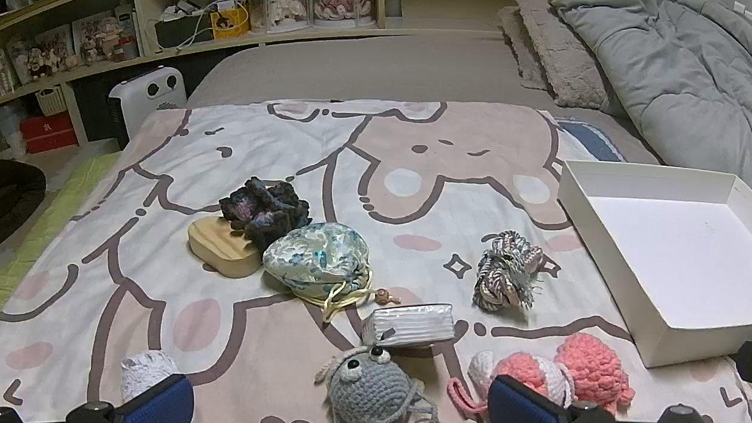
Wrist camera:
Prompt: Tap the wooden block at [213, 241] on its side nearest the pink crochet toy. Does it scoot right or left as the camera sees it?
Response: left

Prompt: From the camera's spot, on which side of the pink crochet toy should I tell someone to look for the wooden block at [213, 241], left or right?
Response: left

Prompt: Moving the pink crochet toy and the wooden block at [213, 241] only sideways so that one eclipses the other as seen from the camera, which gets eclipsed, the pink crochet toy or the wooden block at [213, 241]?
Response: the wooden block

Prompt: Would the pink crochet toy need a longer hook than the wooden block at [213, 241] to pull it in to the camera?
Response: no

